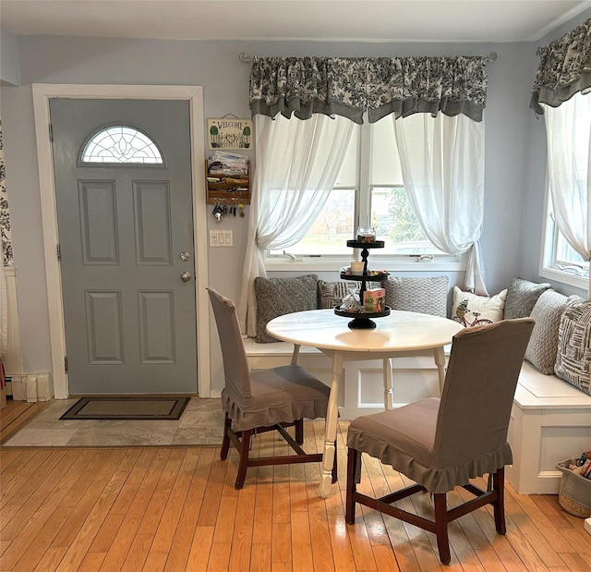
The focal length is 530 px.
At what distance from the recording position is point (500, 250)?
379 cm

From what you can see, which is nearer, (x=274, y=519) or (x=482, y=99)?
(x=274, y=519)

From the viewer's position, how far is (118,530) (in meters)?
2.30

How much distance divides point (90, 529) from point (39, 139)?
2.51m

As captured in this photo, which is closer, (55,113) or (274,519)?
(274,519)

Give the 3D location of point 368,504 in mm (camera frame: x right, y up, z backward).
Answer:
(317, -942, -2283)

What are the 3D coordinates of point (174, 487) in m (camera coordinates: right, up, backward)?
(-0.61, -1.01, -2.65)

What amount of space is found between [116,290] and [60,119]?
1200 mm

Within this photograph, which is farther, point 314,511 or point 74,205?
point 74,205

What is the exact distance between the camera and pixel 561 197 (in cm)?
311

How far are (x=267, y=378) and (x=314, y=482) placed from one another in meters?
0.58

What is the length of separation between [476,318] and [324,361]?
109 cm

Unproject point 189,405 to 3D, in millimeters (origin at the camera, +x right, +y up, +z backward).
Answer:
(-737, -830, -3684)

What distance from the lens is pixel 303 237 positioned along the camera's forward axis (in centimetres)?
371

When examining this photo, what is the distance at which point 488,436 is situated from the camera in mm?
2135

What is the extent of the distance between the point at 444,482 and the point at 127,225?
2.65m

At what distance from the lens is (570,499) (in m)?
2.42

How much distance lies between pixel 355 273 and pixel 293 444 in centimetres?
97

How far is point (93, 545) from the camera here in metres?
2.20

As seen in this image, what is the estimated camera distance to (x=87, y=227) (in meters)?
3.65

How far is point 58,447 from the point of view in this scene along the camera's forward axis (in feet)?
10.1
